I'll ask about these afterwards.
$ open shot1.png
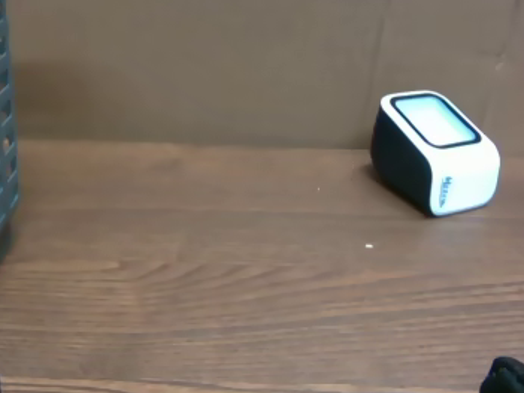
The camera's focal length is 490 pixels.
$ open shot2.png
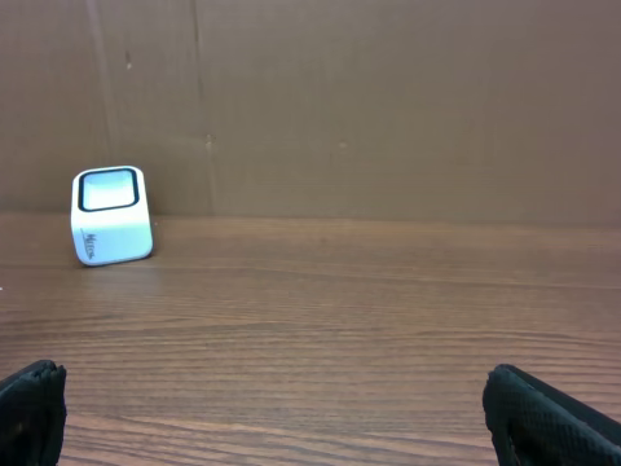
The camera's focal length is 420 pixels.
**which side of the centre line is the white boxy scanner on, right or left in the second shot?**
left

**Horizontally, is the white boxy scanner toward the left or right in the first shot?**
right

